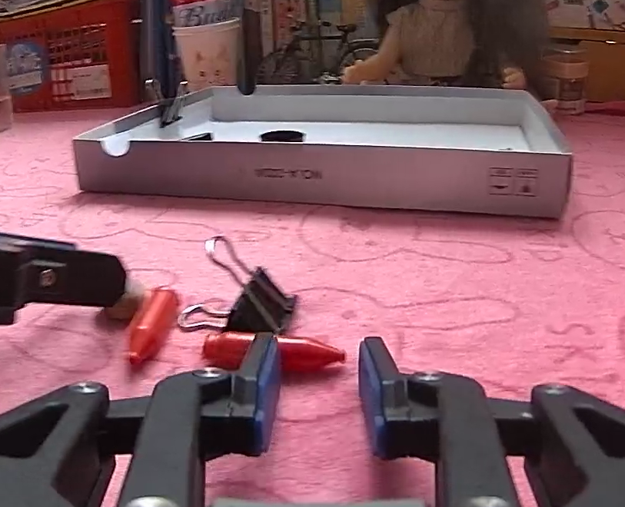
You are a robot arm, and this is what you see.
3D distance between the black binder clip at pixel (x=259, y=309) and pixel (x=340, y=23): 0.562 m.
3D distance between pixel (x=191, y=346) and pixel (x=155, y=87): 0.590 m.
3D distance between pixel (x=61, y=438) and pixel (x=388, y=18): 0.584 m.
3D distance between pixel (x=396, y=79) and pixel (x=408, y=18): 0.067 m.
which nearer pixel (x=61, y=438) or the black binder clip at pixel (x=259, y=309): Pixel (x=61, y=438).
farther one between pixel (x=191, y=346) and pixel (x=408, y=18): Pixel (x=408, y=18).
front-most of pixel (x=388, y=18), pixel (x=340, y=23): Pixel (x=388, y=18).
